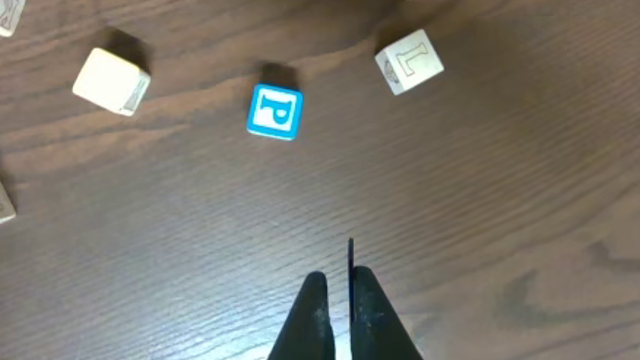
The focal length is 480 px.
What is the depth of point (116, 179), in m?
0.309
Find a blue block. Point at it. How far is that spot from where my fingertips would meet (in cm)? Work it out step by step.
Where the fingertips would meet: at (328, 311), depth ≈ 9.5 cm
Blue block: at (276, 109), depth ≈ 29.3 cm
Forward = object depth - fingertip depth = 29.3 - 9.5 = 19.8 cm
Right of the fingertips ≈ -3.2 cm
Down from the fingertips ≈ -5.2 cm
Straight-line distance = √(forward² + right² + down²) = √(19.8² + (-3.2)² + (-5.2)²) = 20.7 cm
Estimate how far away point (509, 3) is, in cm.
35.1
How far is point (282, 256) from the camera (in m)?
0.320
